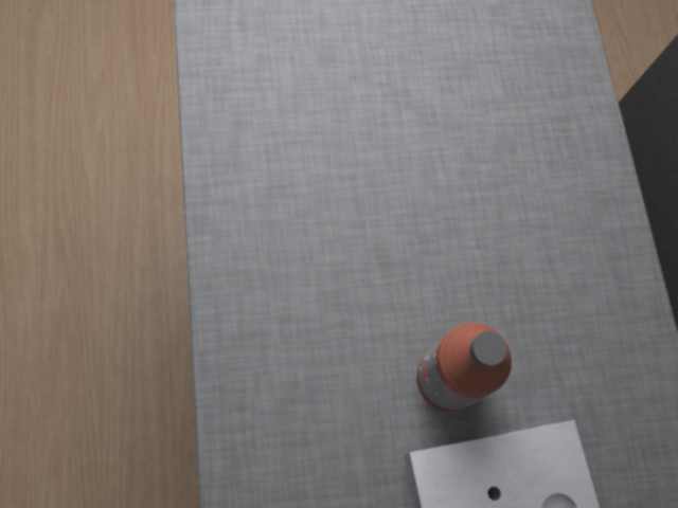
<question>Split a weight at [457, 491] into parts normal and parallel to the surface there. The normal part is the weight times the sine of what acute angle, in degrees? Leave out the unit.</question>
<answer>90</answer>
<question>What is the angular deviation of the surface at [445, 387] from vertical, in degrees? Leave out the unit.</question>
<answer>0</answer>
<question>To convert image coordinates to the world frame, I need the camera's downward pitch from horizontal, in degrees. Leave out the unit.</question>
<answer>70</answer>
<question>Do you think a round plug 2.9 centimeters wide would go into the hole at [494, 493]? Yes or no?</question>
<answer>no</answer>
